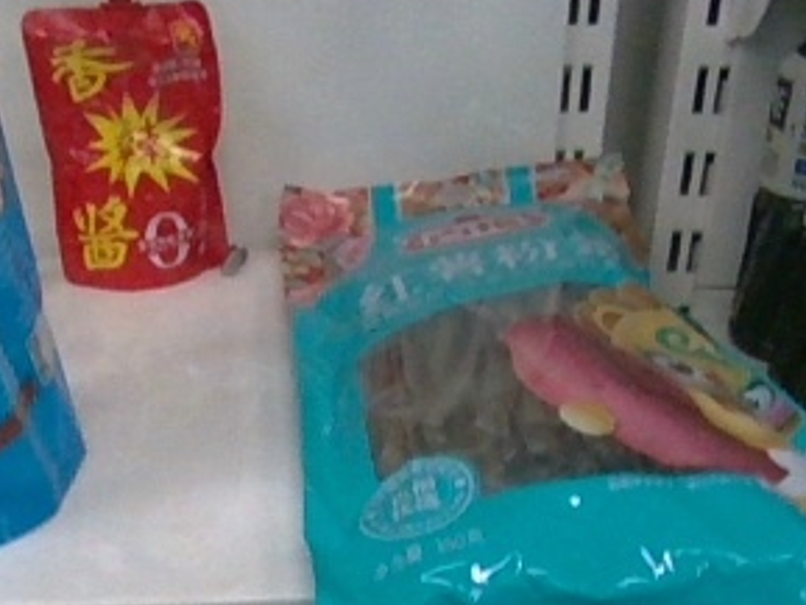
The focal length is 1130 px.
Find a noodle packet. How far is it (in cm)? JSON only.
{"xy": [126, 76], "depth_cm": 57.7}
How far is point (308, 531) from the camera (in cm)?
38.5
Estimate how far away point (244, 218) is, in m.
0.663
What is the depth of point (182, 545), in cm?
40.8
